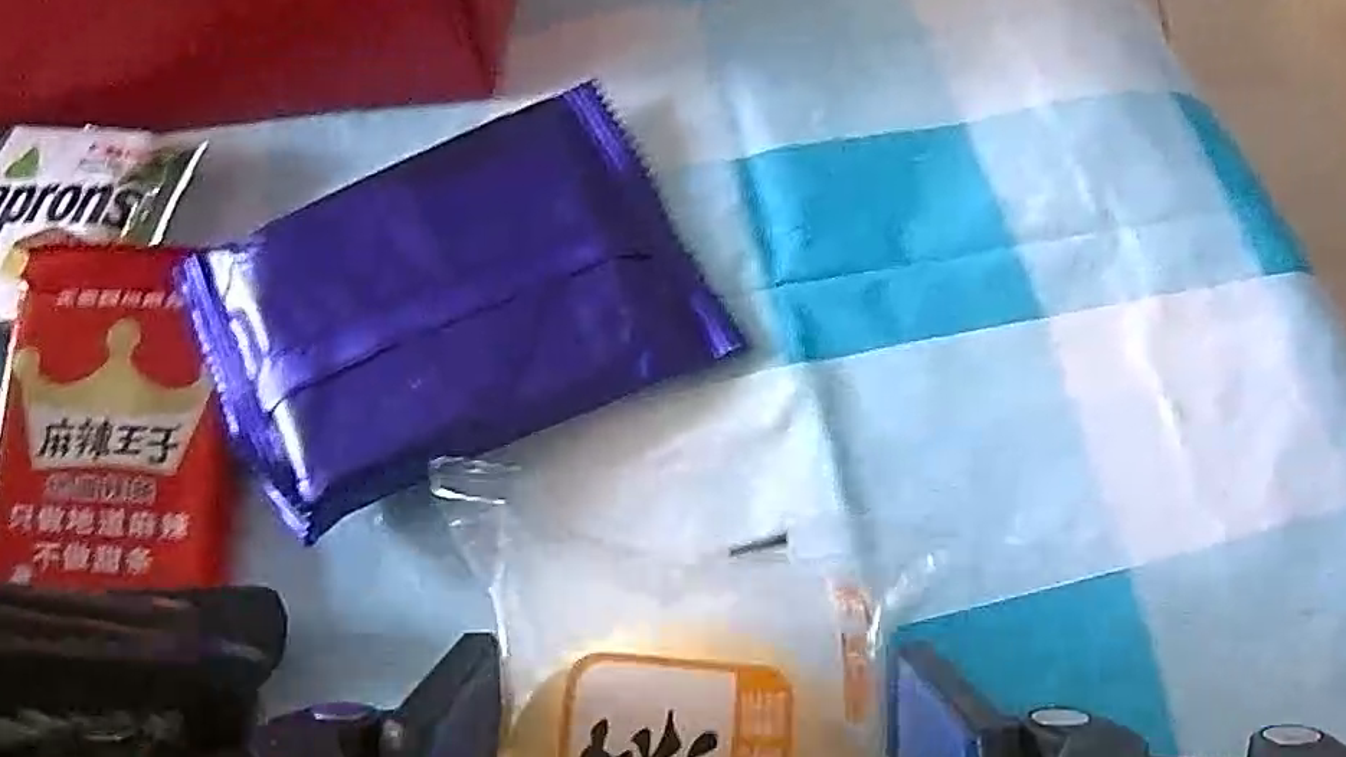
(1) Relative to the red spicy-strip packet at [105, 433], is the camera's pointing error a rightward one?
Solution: yes
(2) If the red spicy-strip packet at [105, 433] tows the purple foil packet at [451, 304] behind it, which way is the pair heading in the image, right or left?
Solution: left
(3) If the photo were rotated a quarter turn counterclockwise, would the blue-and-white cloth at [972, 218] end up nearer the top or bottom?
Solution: top
